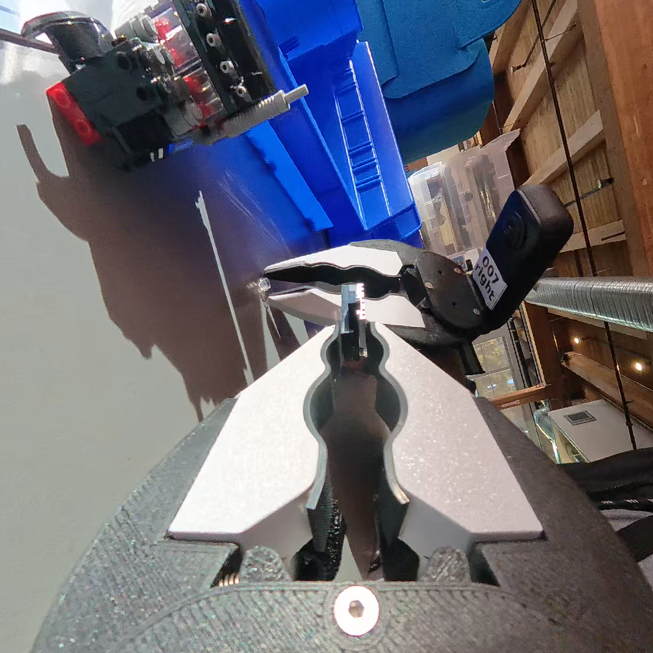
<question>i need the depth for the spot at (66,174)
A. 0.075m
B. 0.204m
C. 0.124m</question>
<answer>C</answer>
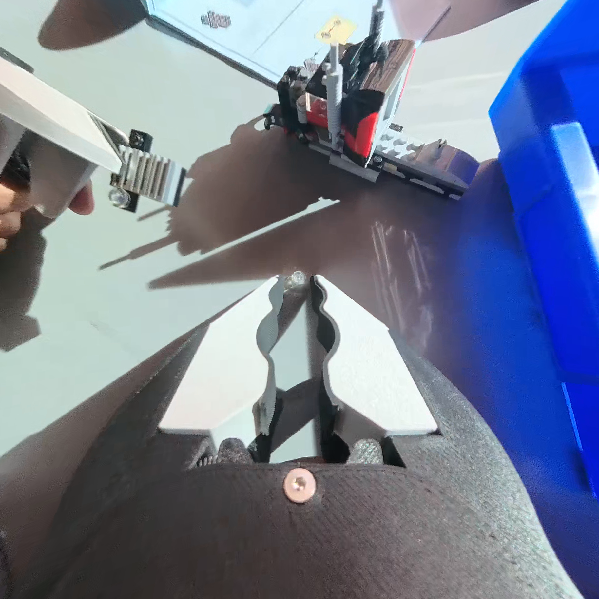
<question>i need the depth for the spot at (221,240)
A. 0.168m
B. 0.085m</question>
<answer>A</answer>
